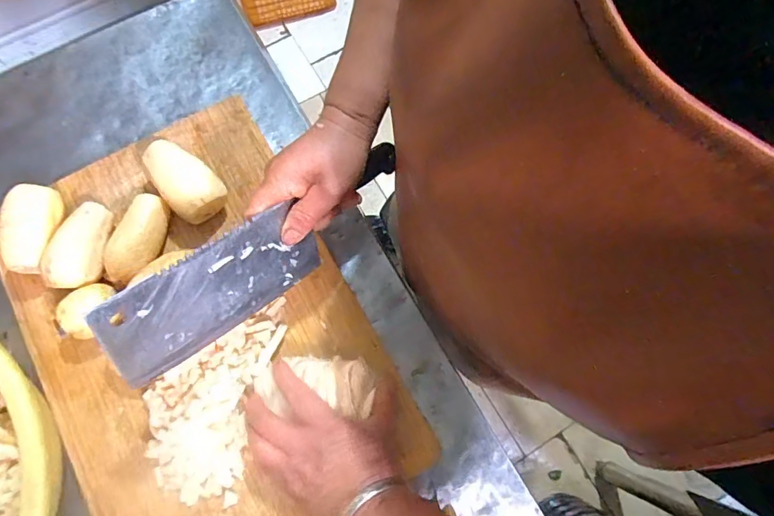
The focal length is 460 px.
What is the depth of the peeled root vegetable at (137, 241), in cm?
46.4
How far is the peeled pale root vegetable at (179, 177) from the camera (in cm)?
47.3
